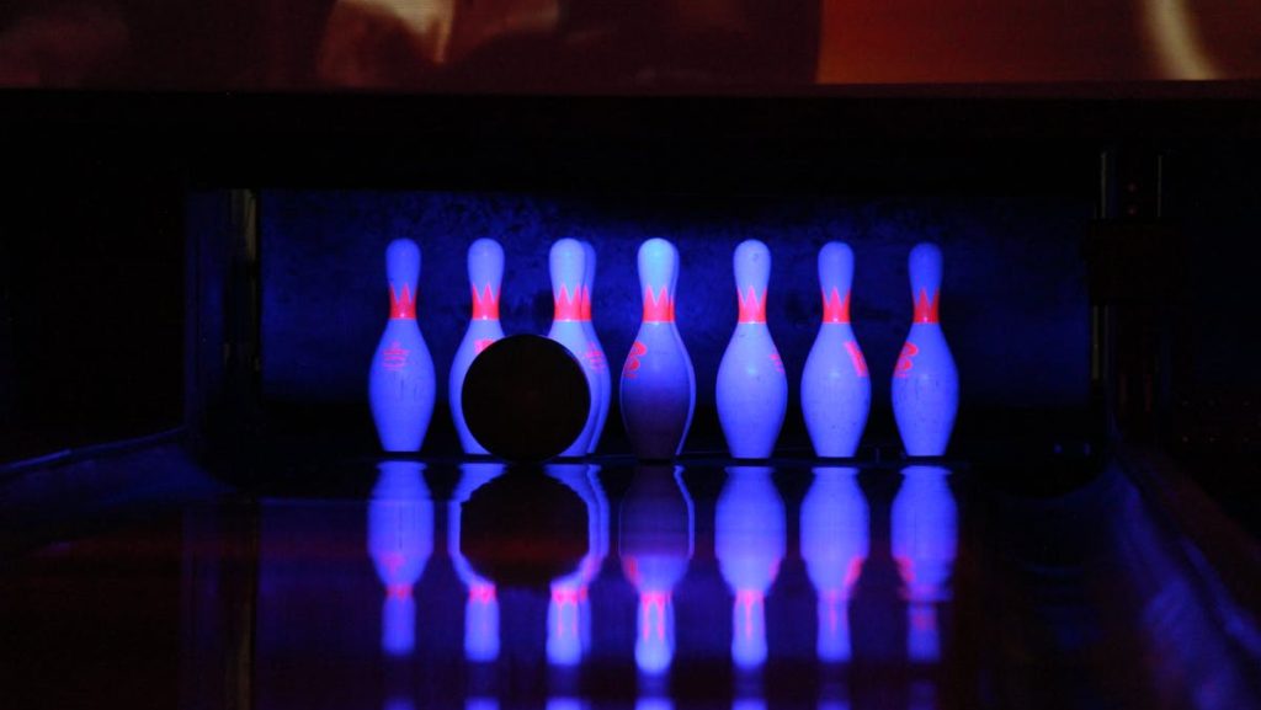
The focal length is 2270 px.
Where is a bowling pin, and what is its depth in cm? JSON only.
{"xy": [658, 362], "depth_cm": 404.8}
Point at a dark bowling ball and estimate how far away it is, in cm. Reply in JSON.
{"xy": [526, 399], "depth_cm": 377.5}
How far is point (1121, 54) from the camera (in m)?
3.383
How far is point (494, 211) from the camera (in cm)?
433.7
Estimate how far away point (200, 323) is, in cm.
407.5
